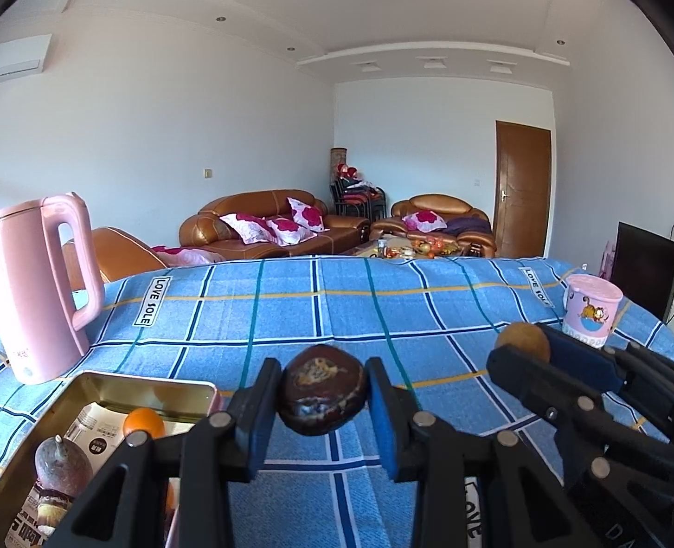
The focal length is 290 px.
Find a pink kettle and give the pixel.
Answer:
(40,282)

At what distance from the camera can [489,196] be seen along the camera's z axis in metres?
3.62

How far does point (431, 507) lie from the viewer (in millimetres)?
44

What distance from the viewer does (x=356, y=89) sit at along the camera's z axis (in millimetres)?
3987

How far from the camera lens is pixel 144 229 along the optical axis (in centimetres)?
196.4

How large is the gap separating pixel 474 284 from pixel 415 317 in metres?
0.13

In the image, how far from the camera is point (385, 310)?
0.36m

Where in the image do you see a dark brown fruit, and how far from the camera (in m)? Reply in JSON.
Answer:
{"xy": [324, 394], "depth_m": 0.096}

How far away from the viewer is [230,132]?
2.60 meters

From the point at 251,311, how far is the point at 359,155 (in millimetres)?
4440

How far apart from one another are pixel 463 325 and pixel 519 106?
177.50 inches

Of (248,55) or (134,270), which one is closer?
(134,270)

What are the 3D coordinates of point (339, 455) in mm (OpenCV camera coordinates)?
(3, 129, 172)

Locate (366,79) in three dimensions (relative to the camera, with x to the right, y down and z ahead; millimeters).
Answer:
(518, -3206, 3843)

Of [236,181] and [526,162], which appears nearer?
[236,181]

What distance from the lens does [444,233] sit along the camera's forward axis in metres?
3.19

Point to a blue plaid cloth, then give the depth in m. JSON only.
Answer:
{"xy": [330, 311], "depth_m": 0.347}

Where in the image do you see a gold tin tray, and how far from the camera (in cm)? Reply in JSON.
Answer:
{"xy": [98, 385], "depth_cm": 17.2}

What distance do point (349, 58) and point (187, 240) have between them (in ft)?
10.58

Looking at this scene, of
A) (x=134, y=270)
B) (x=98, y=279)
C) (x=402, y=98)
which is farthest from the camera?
(x=402, y=98)

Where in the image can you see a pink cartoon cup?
[591, 309]

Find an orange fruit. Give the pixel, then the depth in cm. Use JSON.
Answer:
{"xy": [144, 422], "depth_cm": 14.9}

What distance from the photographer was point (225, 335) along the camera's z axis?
0.31 m
